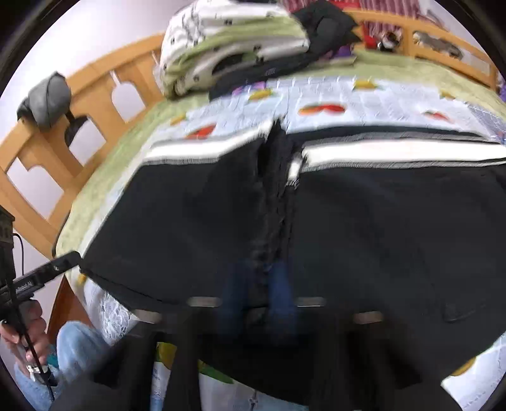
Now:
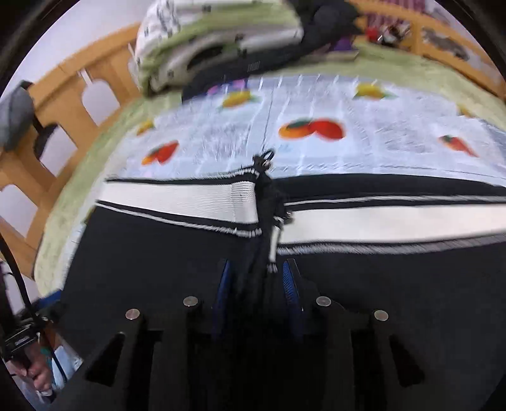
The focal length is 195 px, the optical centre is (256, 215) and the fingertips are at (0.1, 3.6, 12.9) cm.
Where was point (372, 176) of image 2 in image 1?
[366, 127]
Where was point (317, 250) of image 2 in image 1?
[329, 166]
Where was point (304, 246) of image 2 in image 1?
[317, 166]
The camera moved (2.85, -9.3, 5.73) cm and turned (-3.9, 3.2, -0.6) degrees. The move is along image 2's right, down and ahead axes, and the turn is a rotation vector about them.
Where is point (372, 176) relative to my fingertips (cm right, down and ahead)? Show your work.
In image 1: (366, 127)
Lens distortion: too large to triangulate
Depth ≈ 15.0 cm
Right of the camera ≈ 10.3 cm
Down from the camera ≈ -3.5 cm
Offset = (right, down, depth) - fingertips = (10.3, -3.5, 15.0) - (0.1, 3.6, 12.9) = (10.2, -7.1, 2.1) cm
Would closing now pinch that exact spot? no
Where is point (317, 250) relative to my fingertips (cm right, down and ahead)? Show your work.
In image 1: (329, 166)
Lens distortion: too large to triangulate
Depth ≈ 13.8 cm
Right of the camera ≈ 4.6 cm
Down from the camera ≈ 2.6 cm
Offset = (right, down, depth) - fingertips = (4.6, 2.6, 13.8) - (0.1, 3.6, 12.9) = (4.5, -1.0, 0.9) cm
Would closing now pinch that exact spot? maybe
